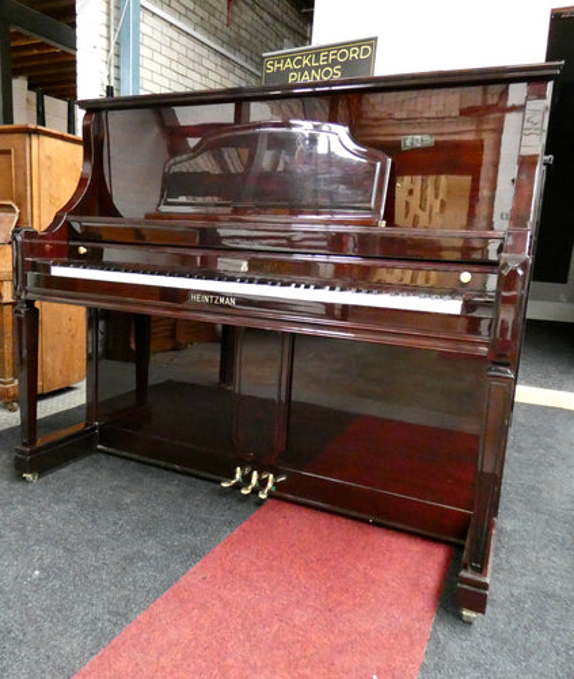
<question>Held next to each other, which is bigger, the piano keyboard or the piano leg at pixel [486, 496]?</question>
<answer>The piano keyboard is bigger in reality.</answer>
<question>Figure out the length of the piano top lid at pixel [338, 86].</question>
<answer>I make the piano top lid at pixel [338, 86] about 1.34 metres.</answer>
<question>Please, the length of the piano fallboard?</question>
<answer>around 1.26 metres</answer>
<question>What distance separates the piano fallboard from the camera?</question>
<answer>Around 2.01 metres.</answer>
